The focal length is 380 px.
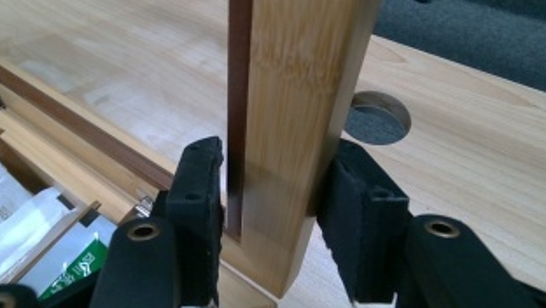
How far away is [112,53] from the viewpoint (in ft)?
1.03

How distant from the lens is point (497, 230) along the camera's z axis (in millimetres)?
226

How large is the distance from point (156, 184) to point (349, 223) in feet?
0.23

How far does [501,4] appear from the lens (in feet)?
4.72

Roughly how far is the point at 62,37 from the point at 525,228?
37.7 centimetres

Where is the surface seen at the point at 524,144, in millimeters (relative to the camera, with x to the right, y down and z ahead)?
(162, -7, 261)

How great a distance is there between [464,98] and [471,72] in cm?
3.1

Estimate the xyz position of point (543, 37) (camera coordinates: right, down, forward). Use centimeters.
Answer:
(89.5, -39.0, 133.0)

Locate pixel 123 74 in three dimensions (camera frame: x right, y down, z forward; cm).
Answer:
(-12.2, -6.5, 29.8)

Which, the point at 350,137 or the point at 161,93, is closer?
the point at 350,137

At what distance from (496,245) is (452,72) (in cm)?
13.9

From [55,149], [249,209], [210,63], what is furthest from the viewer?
[210,63]

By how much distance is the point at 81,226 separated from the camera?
0.14 metres

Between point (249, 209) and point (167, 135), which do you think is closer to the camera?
point (249, 209)

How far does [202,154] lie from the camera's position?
0.09 m

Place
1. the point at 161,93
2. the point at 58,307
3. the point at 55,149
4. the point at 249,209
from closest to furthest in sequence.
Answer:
the point at 58,307, the point at 249,209, the point at 55,149, the point at 161,93

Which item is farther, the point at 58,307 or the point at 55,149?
the point at 55,149

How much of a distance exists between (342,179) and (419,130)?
20.4 centimetres

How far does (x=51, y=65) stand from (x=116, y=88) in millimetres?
70

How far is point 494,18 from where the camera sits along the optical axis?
1.39m

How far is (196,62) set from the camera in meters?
0.31

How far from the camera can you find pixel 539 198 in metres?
0.24

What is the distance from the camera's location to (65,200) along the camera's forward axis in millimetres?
180
